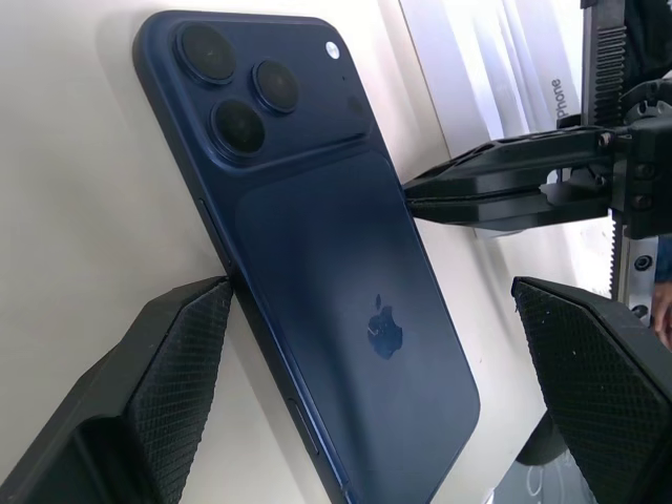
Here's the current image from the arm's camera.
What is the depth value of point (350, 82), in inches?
Roughly 5.4 in.

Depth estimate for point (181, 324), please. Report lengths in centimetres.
I'd estimate 7.2 cm.

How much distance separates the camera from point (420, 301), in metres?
It's 0.145 m away.

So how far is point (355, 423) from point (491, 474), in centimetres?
It's about 11.0 cm.

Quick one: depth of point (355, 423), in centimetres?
Roughly 11.5 cm.

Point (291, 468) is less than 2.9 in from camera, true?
No.

